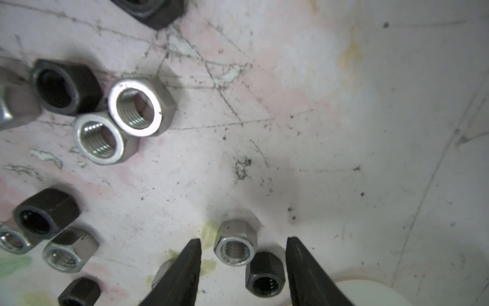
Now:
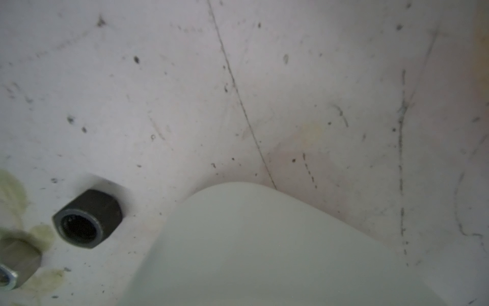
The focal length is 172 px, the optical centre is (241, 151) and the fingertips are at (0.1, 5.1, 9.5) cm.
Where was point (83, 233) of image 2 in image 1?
[265, 288]
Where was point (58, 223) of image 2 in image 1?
[252, 282]
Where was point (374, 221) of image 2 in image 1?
out of view
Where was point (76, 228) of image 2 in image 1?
[262, 285]
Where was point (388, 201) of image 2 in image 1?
out of view
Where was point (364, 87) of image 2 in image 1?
out of view
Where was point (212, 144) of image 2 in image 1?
[371, 252]
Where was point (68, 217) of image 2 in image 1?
[261, 279]
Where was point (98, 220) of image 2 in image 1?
[281, 279]
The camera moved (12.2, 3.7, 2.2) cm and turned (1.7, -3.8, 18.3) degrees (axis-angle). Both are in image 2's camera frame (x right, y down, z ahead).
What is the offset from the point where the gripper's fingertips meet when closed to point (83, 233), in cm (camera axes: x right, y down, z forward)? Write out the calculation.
Match in image 1: (265, 288)
Lens distortion: small
With the camera's turn undone = (265, 288) rotated by (-1.7, 3.8, -18.3) degrees = (322, 282)
Shift in x = 322 - 83 = 239 px
Pixels from centre = 322 - 241 = 81 px
Depth = (focal length · move right - pixels from centre · move ahead) / shift = (172 · 12.2 - 81 · 2.2) / 239 = (2098.4 - 178.2) / 239 = 1920.2 / 239 = 8.0 cm
Right of the camera ≈ -7.5 cm
Down from the camera ≈ 3.6 cm
Offset = (right, down, depth) - fingertips = (-7.5, 3.6, 8.0) - (0.1, 5.1, 9.5) = (-7.6, -1.5, -1.5) cm
Between the fingers? no
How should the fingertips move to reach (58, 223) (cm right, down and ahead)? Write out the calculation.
Match in image 1: (252, 282)
Lens distortion: small
With the camera's turn undone = (252, 282) rotated by (-1.7, 3.8, -18.3) degrees = (307, 280)
Shift in x = 307 - 58 = 249 px
Pixels from centre = 307 - 241 = 66 px
Depth = (focal length · move right - pixels from centre · move ahead) / shift = (172 · 12.2 - 66 · 2.2) / 249 = (2098.4 - 145.2) / 249 = 1953.2 / 249 = 7.8 cm
Right of the camera ≈ -8.3 cm
Down from the camera ≈ 3.1 cm
Offset = (right, down, depth) - fingertips = (-8.3, 3.1, 7.8) - (0.1, 5.1, 9.5) = (-8.4, -2.0, -1.7) cm
Between the fingers? no
